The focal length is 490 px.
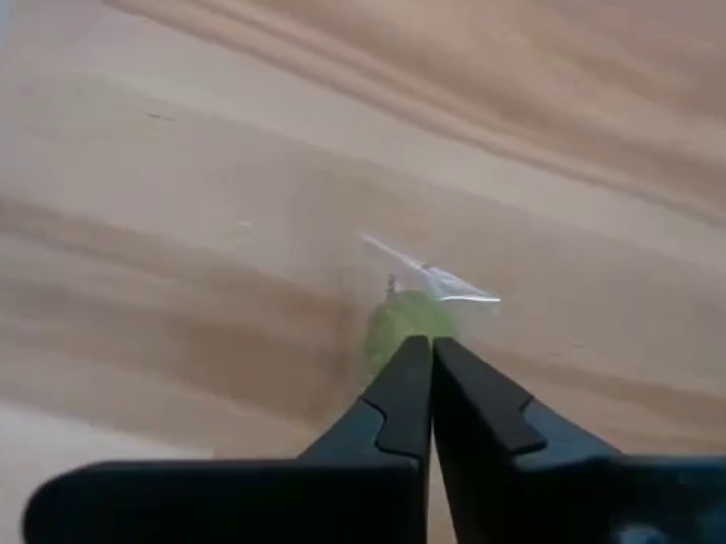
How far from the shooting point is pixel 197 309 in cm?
12.9

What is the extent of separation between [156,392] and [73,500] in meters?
0.103

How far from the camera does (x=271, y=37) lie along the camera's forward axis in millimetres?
123

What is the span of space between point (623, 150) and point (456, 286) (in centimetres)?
5.8

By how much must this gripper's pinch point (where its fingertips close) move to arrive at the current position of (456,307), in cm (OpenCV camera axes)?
(0.9, -0.9, 2.3)

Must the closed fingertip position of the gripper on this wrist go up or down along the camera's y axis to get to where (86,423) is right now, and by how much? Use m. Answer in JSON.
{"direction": "down", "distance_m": 0.021}

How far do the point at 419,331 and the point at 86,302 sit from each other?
0.283 feet

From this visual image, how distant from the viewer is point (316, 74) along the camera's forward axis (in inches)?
4.88

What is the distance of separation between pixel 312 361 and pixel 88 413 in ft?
0.198

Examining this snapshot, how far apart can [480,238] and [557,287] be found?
0.026 meters

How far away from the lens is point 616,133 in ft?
0.418

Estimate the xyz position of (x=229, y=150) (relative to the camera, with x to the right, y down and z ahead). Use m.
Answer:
(-0.034, -0.031, 0.125)

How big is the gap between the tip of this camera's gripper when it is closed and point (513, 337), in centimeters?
3.5

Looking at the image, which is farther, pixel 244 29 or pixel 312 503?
pixel 244 29

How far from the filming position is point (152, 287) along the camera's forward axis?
0.422 ft

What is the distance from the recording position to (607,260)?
13.1 cm

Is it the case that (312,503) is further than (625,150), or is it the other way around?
(625,150)

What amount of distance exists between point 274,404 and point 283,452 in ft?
0.046

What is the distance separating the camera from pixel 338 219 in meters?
0.128

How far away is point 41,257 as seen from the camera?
127mm

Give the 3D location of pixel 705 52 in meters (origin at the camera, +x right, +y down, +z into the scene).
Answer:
(0.091, -0.059, 0.126)

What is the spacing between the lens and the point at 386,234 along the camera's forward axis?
129 millimetres

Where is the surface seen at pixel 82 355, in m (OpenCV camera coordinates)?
(-0.073, 0.022, 0.130)

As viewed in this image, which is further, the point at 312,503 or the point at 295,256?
the point at 295,256

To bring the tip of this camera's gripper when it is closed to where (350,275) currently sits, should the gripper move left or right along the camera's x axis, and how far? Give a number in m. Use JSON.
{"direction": "left", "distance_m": 0.019}
